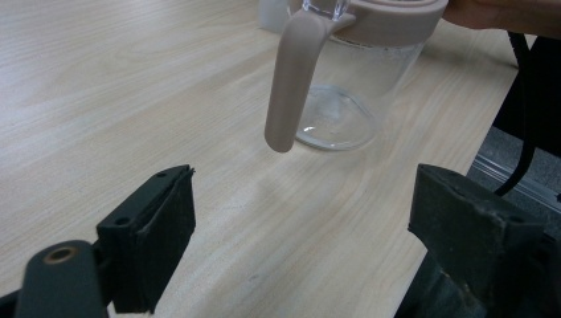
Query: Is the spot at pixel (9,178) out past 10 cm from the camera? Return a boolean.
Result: true
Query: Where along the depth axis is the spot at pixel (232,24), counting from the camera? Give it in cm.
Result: about 28.8 cm
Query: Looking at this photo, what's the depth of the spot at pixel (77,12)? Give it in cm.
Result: about 26.4 cm
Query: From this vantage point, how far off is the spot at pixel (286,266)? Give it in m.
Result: about 0.140 m
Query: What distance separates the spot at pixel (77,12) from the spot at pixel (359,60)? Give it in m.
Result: about 0.273 m
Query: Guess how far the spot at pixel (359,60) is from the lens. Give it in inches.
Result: about 5.6 in
